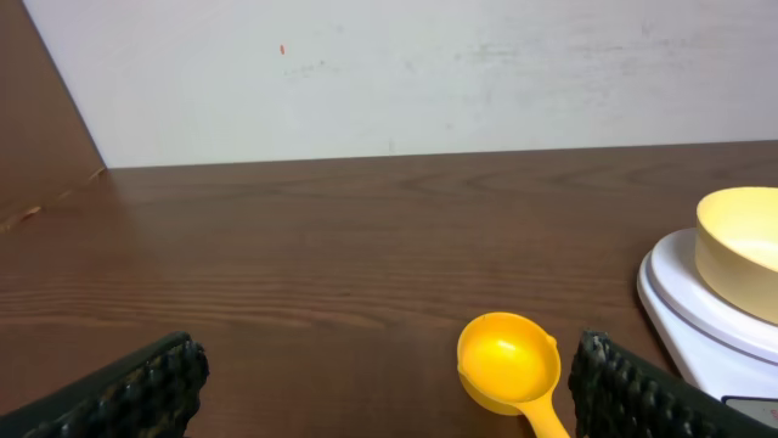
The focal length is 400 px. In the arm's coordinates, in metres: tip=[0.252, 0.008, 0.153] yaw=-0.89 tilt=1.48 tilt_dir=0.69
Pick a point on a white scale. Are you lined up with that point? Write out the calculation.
White scale: at (720, 341)
Spot straight below the gripper: below the image
Gap right in the image ≈ 0.202 m
Gap up in the image ≈ 0.109 m
Image right, in the arm's axes = (cos(yaw), sin(yaw)) = (cos(-0.89), sin(-0.89)) = (0.629, -0.777)
Image up, in the arm's axes = (-sin(yaw), cos(yaw)) = (0.777, 0.629)
Move = gap right · image right + gap up · image up = 0.202 · (0.629, -0.777) + 0.109 · (0.777, 0.629) = (0.212, -0.088) m
New position = tip + move = (0.252, 0.008) + (0.212, -0.088) = (0.464, -0.080) m
Length of the move = √(0.212² + (-0.088)²) = 0.230 m
Lined up (within 0.02 m)? 0.230 ≥ 0.02, so no
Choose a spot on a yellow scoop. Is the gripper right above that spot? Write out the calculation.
Yellow scoop: at (506, 348)
Spot straight below the gripper: below the image
Gap right in the image ≈ 0.073 m
Gap up in the image ≈ 0.134 m
Image right, in the arm's axes = (cos(yaw), sin(yaw)) = (cos(-0.89), sin(-0.89)) = (0.629, -0.777)
Image up, in the arm's axes = (-sin(yaw), cos(yaw)) = (0.777, 0.629)
Move = gap right · image right + gap up · image up = 0.073 · (0.629, -0.777) + 0.134 · (0.777, 0.629) = (0.150, 0.028) m
New position = tip + move = (0.252, 0.008) + (0.150, 0.028) = (0.402, 0.036) m
Length of the move = √(0.150² + 0.028²) = 0.153 m
Lined up (within 0.02 m)? 0.153 ≥ 0.02, so no
